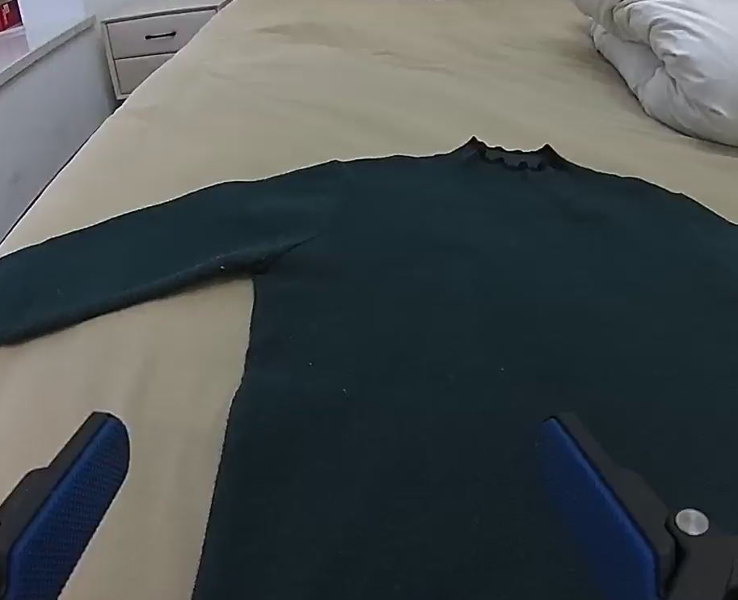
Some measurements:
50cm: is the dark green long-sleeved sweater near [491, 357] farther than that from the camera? No
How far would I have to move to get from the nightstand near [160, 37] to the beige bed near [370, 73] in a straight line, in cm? 121.3
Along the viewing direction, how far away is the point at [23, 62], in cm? 104.8
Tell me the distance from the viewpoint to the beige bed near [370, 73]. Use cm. 65.7
